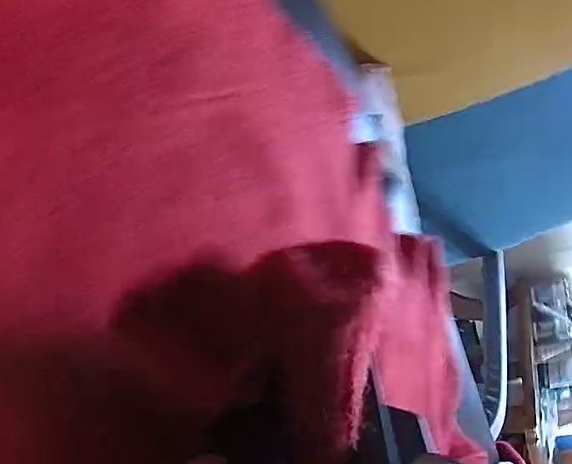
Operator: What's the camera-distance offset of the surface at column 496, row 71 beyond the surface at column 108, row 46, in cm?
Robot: In this image, the surface at column 496, row 71 is behind the surface at column 108, row 46 by roughly 69.7 cm.
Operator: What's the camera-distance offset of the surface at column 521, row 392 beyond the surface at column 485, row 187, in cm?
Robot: In this image, the surface at column 521, row 392 is behind the surface at column 485, row 187 by roughly 30.9 cm.
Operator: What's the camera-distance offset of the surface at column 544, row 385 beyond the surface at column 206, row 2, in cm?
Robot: In this image, the surface at column 544, row 385 is behind the surface at column 206, row 2 by roughly 118.7 cm.
